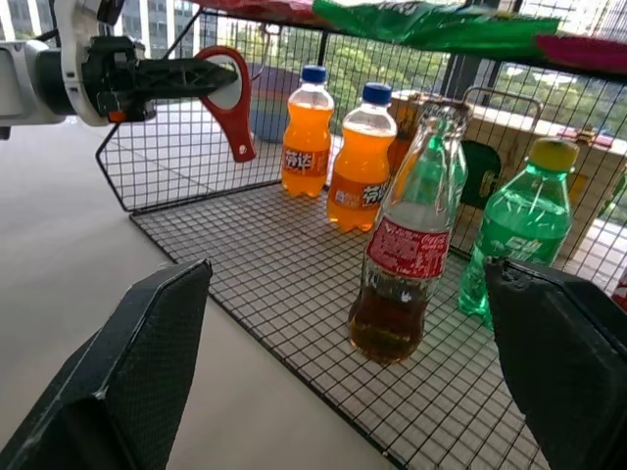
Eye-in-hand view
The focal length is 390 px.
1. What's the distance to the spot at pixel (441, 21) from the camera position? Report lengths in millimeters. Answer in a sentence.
As far as I can tell, the spot at pixel (441, 21) is 202 millimetres from the camera.
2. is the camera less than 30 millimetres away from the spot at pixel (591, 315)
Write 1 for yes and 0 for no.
0
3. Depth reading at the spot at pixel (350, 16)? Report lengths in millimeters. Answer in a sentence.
The spot at pixel (350, 16) has a depth from the camera of 236 millimetres.
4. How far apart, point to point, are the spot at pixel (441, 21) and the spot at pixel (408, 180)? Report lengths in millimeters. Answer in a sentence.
Measured in 3D, the distance from the spot at pixel (441, 21) to the spot at pixel (408, 180) is 86 millimetres.
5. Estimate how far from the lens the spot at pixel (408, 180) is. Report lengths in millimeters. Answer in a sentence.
The z-distance from the camera to the spot at pixel (408, 180) is 233 millimetres.
